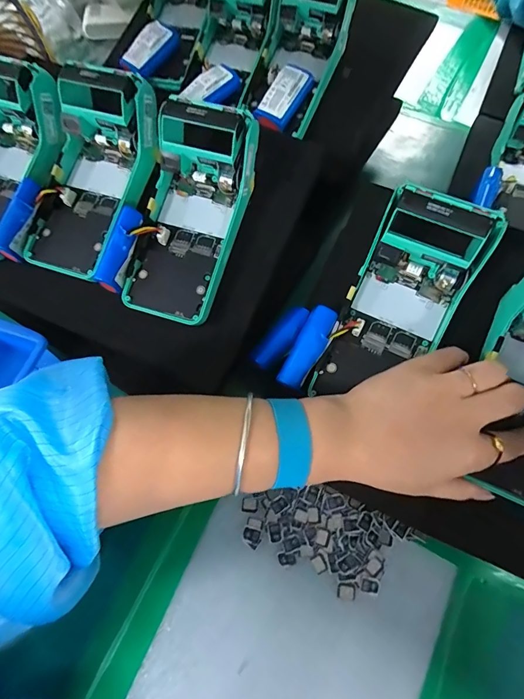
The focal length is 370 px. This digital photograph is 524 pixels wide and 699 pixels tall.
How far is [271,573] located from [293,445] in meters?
0.143

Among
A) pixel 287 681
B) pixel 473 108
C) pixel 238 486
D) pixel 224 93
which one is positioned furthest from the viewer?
pixel 473 108

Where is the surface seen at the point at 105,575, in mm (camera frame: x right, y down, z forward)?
(-134, 193, 316)

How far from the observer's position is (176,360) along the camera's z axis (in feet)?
1.142

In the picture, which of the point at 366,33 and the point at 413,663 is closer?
the point at 413,663

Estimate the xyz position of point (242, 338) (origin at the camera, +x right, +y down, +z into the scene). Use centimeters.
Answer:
(-1.7, -1.0, 32.5)

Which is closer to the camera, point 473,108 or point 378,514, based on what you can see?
point 378,514

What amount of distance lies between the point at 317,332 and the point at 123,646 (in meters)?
0.284

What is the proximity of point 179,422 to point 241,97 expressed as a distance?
0.375 m

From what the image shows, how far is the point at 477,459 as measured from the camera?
0.767ft

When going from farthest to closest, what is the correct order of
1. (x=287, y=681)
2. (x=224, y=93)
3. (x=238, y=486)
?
(x=224, y=93)
(x=287, y=681)
(x=238, y=486)

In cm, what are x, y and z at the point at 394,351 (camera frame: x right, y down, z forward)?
(10.3, 0.2, 28.7)

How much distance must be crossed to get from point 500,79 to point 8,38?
65.7 cm

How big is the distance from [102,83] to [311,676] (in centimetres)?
48.6

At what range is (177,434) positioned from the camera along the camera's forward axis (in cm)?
21.4

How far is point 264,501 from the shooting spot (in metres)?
0.322

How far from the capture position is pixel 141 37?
1.359 feet

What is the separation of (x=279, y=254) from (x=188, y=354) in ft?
0.401

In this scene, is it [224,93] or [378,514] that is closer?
[378,514]

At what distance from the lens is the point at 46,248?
340 millimetres

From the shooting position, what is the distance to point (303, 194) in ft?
1.112

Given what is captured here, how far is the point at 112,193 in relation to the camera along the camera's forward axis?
13.58 inches

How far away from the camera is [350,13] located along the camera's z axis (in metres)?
0.389
